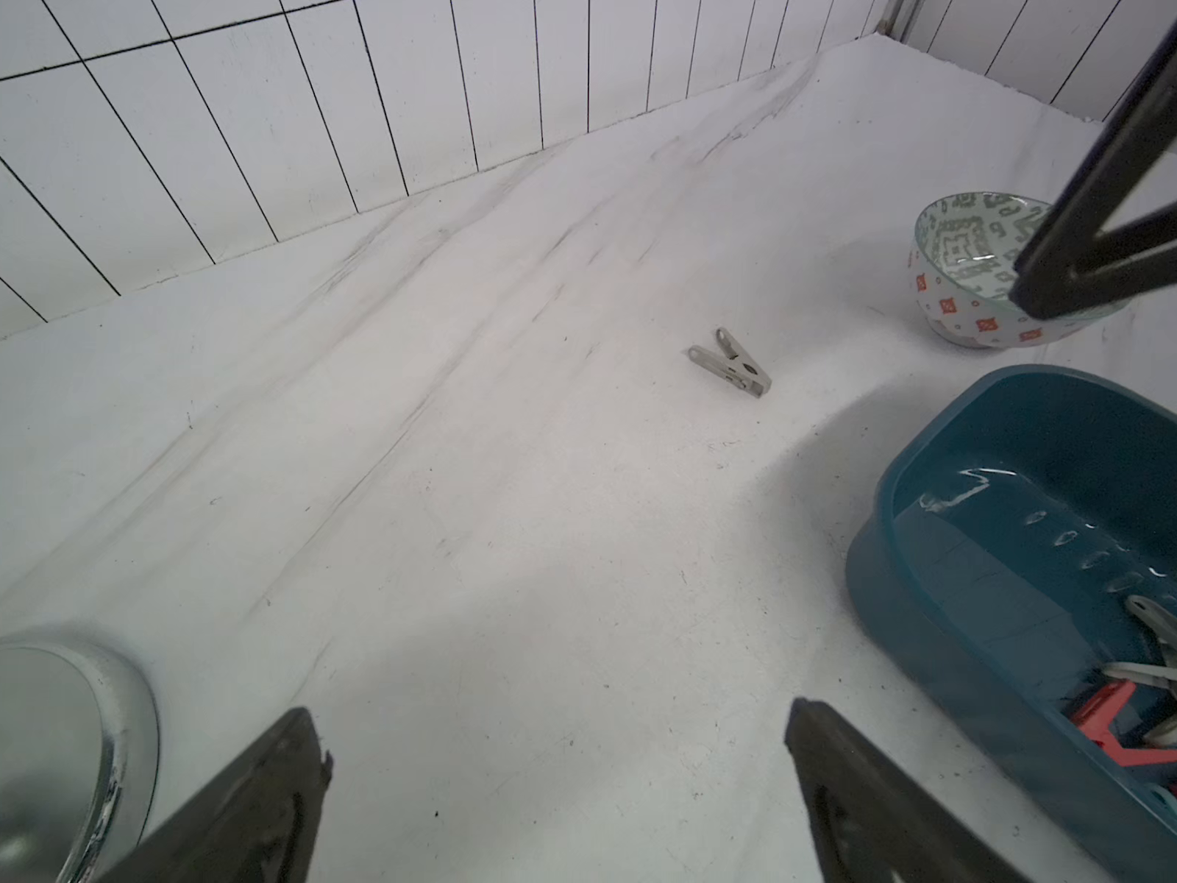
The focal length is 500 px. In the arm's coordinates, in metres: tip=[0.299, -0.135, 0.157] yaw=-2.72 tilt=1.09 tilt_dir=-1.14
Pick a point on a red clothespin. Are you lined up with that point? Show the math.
Red clothespin: at (1096, 715)
Going straight down, the gripper lands at: (551, 778)
Gap right in the picture ≈ 0.235 m
Gap up in the picture ≈ 0.020 m
Picture right, in the arm's axes = (cos(yaw), sin(yaw)) = (cos(-2.72), sin(-2.72)) = (-0.912, -0.409)
Picture up, in the arm's axes = (-sin(yaw), cos(yaw)) = (0.409, -0.912)
Move = gap right × picture right + gap up × picture up = 0.235 × (-0.912, -0.409) + 0.020 × (0.409, -0.912) = (-0.206, -0.114) m
Goal = tip + move = (0.299, -0.135) + (-0.206, -0.114) = (0.093, -0.249) m
Distance to move = √((-0.206)² + (-0.114)²) = 0.235 m
Lined up (within 0.02 m)? 0.235 ≥ 0.02, so no
